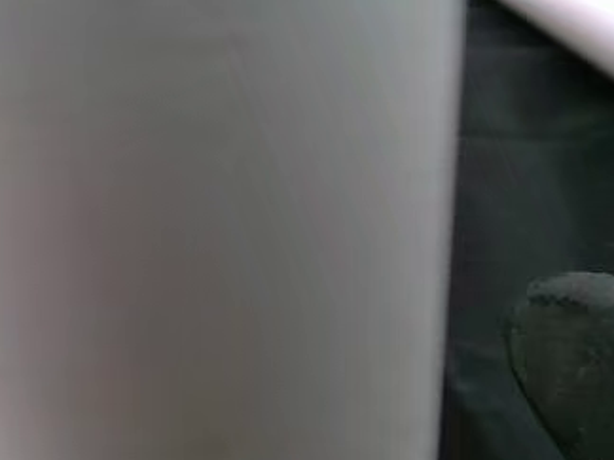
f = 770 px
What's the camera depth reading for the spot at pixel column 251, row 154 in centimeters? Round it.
6 centimetres

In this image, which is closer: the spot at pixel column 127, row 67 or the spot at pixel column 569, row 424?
the spot at pixel column 127, row 67

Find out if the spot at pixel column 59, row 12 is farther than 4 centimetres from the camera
yes

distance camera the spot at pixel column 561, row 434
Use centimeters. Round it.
10 centimetres

